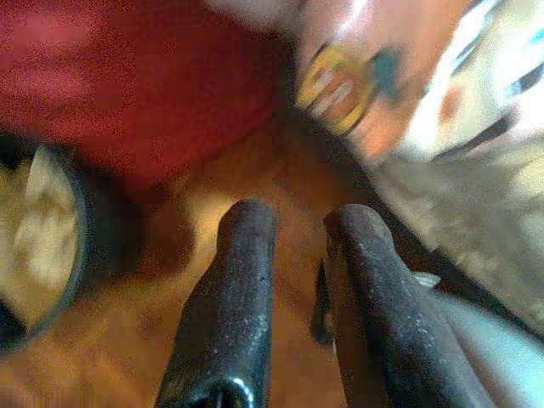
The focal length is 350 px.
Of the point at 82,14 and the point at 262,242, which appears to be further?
the point at 82,14

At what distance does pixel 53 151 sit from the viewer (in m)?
0.424

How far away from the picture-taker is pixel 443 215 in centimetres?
39.2

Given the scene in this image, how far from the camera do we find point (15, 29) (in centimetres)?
23.8

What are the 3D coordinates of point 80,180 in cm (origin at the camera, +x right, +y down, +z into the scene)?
(-24.5, -3.2, 43.6)

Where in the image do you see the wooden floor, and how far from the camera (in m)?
(201, 241), 0.686 m

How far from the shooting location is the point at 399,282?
65 millimetres

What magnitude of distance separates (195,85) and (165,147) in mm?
124

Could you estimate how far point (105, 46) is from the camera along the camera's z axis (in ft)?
0.982

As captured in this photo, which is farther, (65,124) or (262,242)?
(65,124)

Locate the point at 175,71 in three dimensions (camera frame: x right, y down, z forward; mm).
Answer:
(-108, -148, 379)

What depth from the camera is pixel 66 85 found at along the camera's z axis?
312mm

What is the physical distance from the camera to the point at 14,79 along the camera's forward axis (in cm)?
27.6

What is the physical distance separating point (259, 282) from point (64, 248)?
0.596 metres

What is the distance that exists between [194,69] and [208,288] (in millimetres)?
377

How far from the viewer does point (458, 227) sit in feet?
1.279

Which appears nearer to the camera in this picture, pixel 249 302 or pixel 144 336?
pixel 249 302

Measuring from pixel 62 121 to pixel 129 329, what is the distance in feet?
1.593
